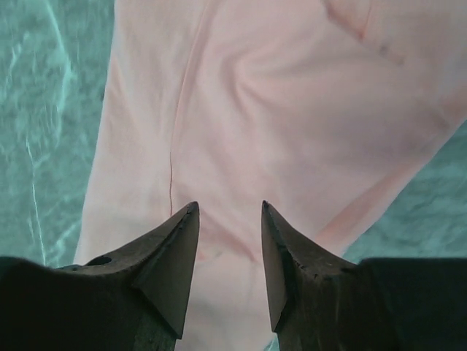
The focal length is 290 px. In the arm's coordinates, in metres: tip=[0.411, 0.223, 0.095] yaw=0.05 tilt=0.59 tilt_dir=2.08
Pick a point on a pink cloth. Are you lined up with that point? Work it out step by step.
Pink cloth: pixel (309, 106)
Where the gripper would land: (263, 163)
Error right in the picture ~ 0.031 m
Error up in the picture ~ 0.044 m
Picture right, in the arm's axes = (cos(yaw), sin(yaw)) = (cos(0.05), sin(0.05)) = (0.999, 0.050)
Picture up, in the arm's axes = (-sin(yaw), cos(yaw)) = (-0.050, 0.999)
Move = error right * picture right + error up * picture up = 0.031 * (0.999, 0.050) + 0.044 * (-0.050, 0.999) = (0.029, 0.046) m
Goal = tip + move = (0.411, 0.223) + (0.029, 0.046) = (0.440, 0.269) m
Length of the move = sqrt(0.029**2 + 0.046**2) = 0.054 m
Lined up (within 0.02 m)? 0.054 >= 0.02, so no
